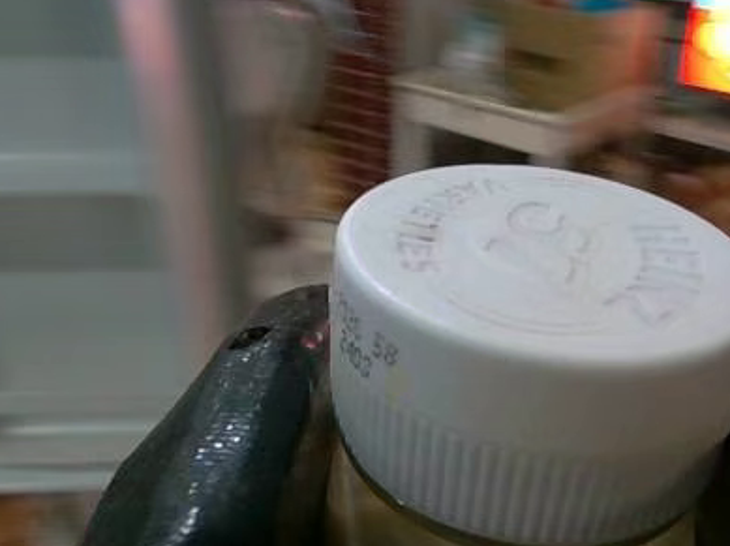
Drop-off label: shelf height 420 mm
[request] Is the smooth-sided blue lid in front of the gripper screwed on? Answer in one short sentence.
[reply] The lid is not smooth-sided and blue; it is white with ridges around its side.
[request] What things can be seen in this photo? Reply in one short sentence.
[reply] A capped container, a dark gripper finger, a pale table with a brown box on it, and something brightly lit are in view.
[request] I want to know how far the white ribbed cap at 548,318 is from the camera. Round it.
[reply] 2 in
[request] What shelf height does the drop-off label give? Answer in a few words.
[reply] 420 mm
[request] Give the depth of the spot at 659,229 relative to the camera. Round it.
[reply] 3 in
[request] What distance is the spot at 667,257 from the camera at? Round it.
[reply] 3 in
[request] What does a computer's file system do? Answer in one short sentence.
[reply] It organises how files are stored, named and found on a drive.
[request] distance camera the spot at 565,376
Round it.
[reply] 2 in
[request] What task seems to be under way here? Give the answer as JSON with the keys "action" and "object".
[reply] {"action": "holding or grasping", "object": "container with a lid"}
